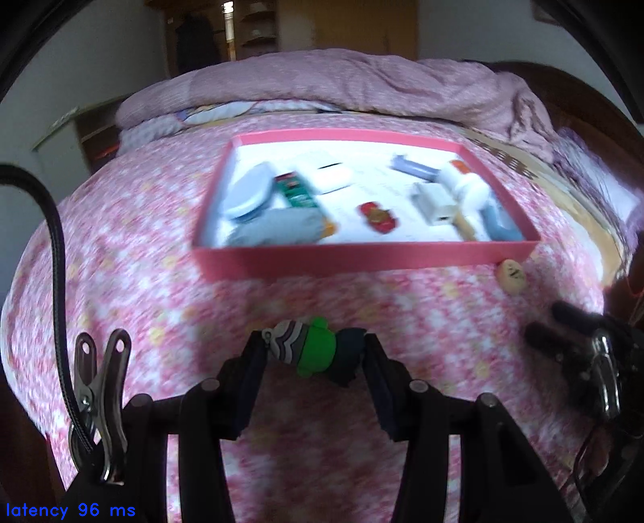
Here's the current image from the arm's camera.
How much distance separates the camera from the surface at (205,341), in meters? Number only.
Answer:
0.133
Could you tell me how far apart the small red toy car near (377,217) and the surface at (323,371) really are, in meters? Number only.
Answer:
0.118
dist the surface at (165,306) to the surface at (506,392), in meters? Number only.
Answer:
0.235
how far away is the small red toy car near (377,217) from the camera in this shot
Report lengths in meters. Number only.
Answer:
0.176
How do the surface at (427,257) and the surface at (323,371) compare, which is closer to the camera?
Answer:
surface at (323,371)
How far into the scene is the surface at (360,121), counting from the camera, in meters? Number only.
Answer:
0.466
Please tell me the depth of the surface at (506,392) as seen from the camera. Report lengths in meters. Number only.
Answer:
0.109
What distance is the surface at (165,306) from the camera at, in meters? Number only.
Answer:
0.146
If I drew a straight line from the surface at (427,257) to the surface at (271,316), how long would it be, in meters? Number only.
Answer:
0.107
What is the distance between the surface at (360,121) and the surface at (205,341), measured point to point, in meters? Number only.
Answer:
0.537
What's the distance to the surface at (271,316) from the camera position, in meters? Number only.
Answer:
0.144
